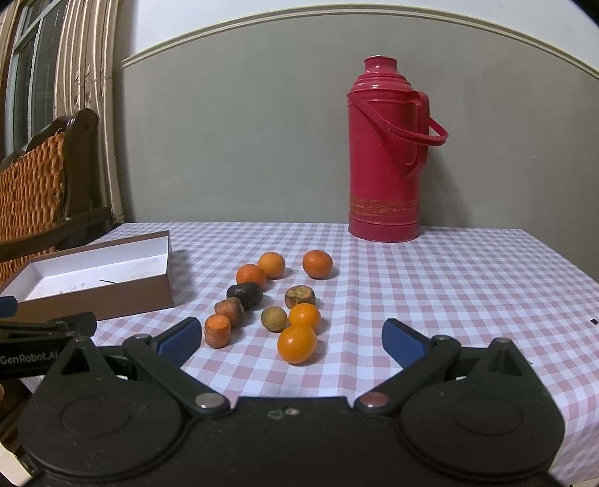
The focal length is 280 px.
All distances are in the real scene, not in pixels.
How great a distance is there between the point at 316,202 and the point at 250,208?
6.89 inches

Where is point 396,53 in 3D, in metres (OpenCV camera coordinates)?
(0.244, -0.473, 0.496)

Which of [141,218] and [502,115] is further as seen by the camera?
[141,218]

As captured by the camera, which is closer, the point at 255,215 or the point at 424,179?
the point at 424,179

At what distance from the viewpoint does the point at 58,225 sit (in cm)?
55.0

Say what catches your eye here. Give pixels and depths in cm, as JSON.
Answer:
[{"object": "dark shrivelled fruit", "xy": [245, 293], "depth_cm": 30.8}, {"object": "tall red thermos flask", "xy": [386, 157], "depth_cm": 46.1}]

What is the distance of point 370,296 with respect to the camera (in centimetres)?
33.6

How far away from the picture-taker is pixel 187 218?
0.770 m

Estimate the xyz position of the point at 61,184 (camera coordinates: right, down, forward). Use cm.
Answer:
(-69.4, -21.0, 60.5)

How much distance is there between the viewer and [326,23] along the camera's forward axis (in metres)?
0.503

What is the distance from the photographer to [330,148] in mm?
617

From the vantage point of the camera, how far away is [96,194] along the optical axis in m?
0.725

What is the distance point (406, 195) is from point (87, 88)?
1017 mm

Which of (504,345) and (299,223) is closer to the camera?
(504,345)

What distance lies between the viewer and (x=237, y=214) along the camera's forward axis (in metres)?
0.729

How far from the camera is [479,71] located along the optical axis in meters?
0.454

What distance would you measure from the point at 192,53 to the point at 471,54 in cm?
73.7

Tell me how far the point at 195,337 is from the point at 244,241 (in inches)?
17.56
